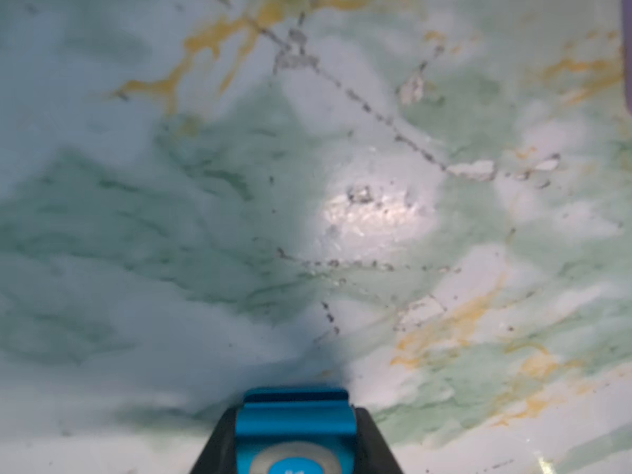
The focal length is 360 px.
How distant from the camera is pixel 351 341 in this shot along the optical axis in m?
0.092

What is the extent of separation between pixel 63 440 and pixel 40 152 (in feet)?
0.230

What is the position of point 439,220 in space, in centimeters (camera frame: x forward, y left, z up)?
(8.0, -2.6, 0.4)

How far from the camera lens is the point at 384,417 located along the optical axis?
0.367 ft

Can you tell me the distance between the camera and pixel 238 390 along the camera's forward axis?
91mm

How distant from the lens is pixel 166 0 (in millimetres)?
48

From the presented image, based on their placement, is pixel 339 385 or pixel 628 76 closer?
pixel 628 76

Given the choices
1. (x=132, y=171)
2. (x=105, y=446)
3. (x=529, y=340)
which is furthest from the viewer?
(x=529, y=340)

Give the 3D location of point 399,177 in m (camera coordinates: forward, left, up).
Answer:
(0.072, -0.016, 0.011)

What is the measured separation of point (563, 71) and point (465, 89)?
0.020 meters

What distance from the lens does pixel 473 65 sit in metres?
0.064

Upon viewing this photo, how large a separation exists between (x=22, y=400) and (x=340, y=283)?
76 mm

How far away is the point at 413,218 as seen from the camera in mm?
77

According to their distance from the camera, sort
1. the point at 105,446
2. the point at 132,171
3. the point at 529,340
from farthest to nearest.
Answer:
the point at 529,340 > the point at 105,446 > the point at 132,171

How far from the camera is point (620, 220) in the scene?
94 mm

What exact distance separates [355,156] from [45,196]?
0.177 feet

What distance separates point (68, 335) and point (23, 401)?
22 millimetres

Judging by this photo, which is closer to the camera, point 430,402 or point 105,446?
point 105,446

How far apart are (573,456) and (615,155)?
13.4 cm

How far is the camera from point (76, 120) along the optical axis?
0.052 meters

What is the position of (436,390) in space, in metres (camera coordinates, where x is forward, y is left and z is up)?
(0.112, -0.036, -0.043)

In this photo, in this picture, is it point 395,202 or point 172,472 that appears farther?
point 172,472

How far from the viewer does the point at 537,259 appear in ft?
0.307
